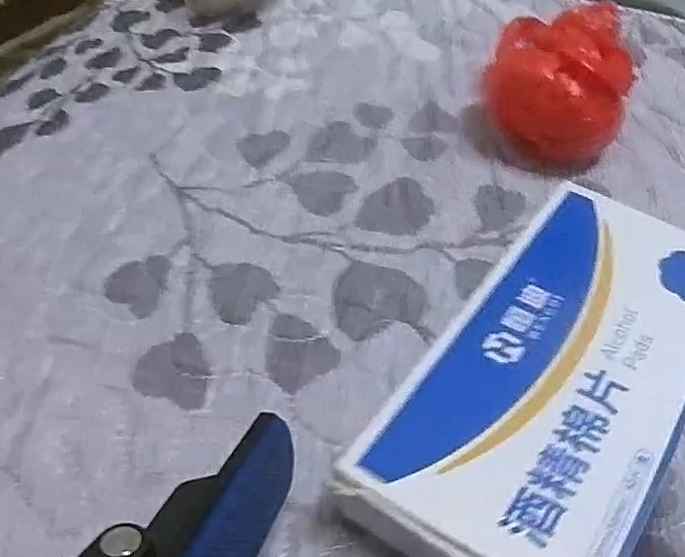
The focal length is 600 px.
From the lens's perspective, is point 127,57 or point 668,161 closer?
point 668,161

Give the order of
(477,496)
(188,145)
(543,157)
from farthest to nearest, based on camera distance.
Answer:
(188,145)
(543,157)
(477,496)

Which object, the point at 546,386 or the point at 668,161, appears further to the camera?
the point at 668,161

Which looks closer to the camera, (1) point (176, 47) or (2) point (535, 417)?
(2) point (535, 417)

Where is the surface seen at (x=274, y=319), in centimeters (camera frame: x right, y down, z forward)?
(-2.0, 1.2, 17.0)

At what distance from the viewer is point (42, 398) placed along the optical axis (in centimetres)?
15.8

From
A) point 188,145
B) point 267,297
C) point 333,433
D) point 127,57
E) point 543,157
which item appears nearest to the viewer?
point 333,433

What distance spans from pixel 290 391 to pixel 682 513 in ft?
0.340

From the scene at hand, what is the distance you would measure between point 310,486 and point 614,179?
5.97 inches

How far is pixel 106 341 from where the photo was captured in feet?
0.557

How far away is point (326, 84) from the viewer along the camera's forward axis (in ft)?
0.830

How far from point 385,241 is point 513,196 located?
4.8cm

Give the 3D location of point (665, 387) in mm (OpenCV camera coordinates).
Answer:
(65, 23, 107)

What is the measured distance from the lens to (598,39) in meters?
0.196

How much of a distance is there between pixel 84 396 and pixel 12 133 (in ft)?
0.545

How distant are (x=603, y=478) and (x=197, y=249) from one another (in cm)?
14.1

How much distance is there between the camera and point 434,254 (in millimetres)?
181

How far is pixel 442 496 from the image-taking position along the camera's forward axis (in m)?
0.100

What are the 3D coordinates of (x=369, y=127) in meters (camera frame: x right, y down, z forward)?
(0.009, -0.059, 0.229)

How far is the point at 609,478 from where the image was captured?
9.7 centimetres

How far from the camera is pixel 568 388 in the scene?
11.1 cm

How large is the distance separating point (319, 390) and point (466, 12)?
22.7 centimetres

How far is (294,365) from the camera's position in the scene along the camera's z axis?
0.524ft
